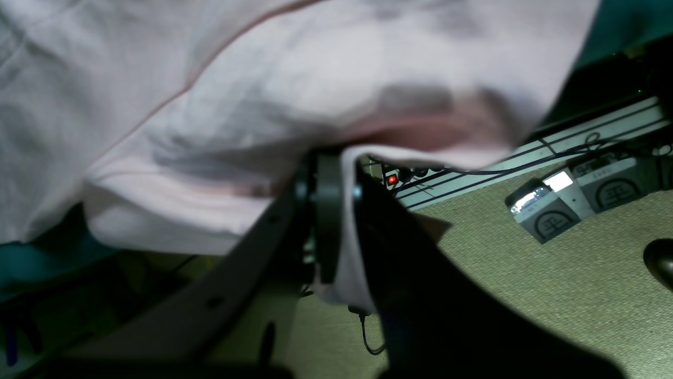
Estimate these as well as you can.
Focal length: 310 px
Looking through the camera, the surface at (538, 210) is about 26.8 in away.
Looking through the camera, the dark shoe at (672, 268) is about 23.5 in away.
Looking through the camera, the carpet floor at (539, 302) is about 29.5 in away.
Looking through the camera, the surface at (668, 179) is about 22.9 in away.
